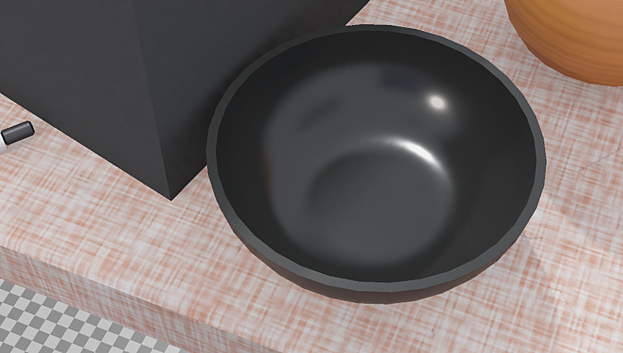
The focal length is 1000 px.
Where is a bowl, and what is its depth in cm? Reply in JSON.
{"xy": [375, 162], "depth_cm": 34.0}
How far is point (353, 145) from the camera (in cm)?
34.5
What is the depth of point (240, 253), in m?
0.32
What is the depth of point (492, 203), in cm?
32.0
